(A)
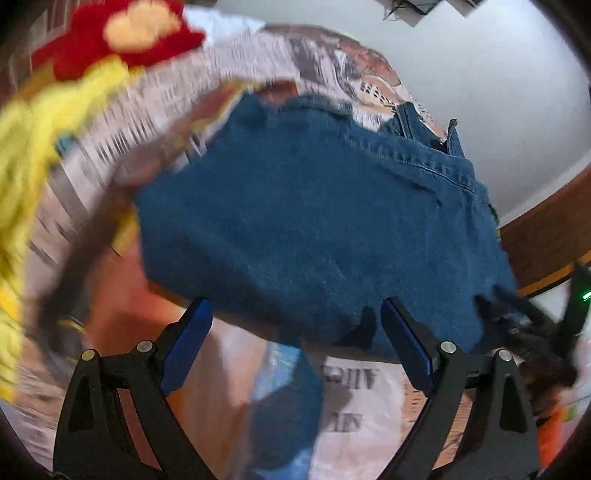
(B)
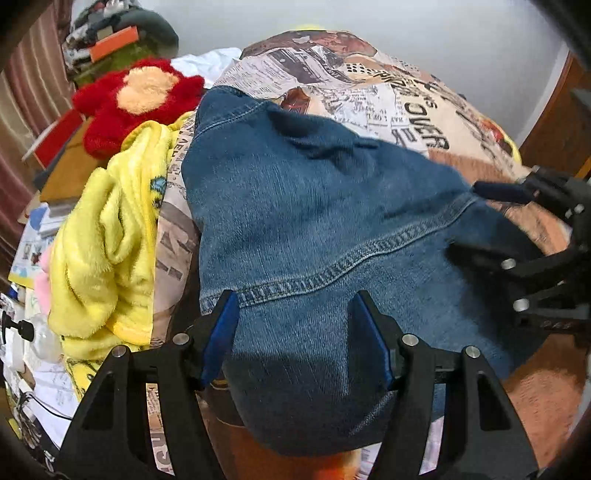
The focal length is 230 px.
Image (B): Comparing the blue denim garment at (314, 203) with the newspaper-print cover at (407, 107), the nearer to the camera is the blue denim garment.
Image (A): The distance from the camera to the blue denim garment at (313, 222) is 0.15 m.
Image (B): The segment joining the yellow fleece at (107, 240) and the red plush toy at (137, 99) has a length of 0.32 m.
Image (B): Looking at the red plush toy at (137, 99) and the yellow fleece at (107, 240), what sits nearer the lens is the yellow fleece.
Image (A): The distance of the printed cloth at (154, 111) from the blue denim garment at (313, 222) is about 0.18 m.
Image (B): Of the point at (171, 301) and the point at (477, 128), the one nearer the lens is the point at (171, 301).
